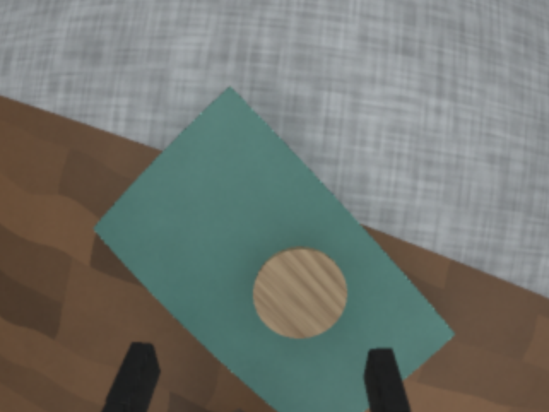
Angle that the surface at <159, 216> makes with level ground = 0°
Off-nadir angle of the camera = 5°
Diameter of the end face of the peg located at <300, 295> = 0.042 m
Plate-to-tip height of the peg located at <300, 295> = 0.007 m
